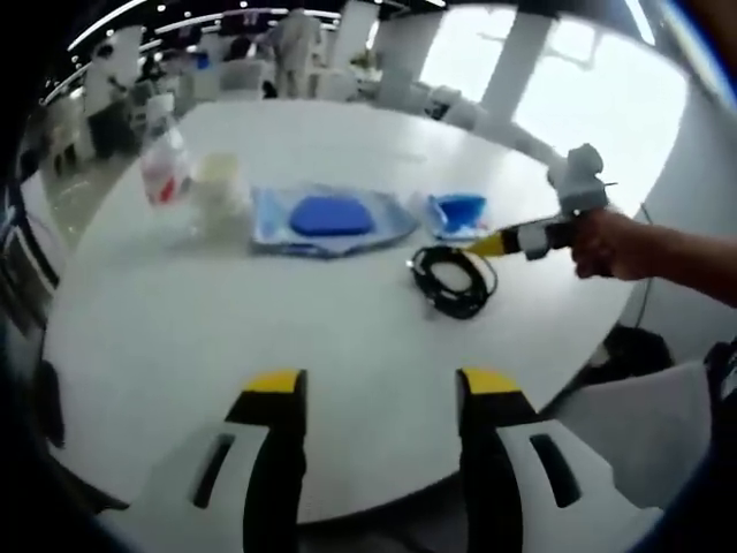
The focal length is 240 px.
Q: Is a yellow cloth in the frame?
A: No.
Q: Is the camera closer to the surface at column 202, row 256 than to the surface at column 486, row 118?
A: Yes.
Q: what is distance of the surface at column 460, row 101 to the camera
Round it. Use a full sentence.
A: The camera is 1.81 metres from the surface at column 460, row 101.
Q: Verify: the surface at column 428, row 80 has smaller depth from the camera than the white desk seen at column 230, row 334. It may not be in the frame, in which case answer 'skip'.
A: No.
Q: Camera-to-pale cup range? Round it. Tell me briefly. It may not be in the frame, in which case answer 'skip'.
A: Roughly 0.20 metres.
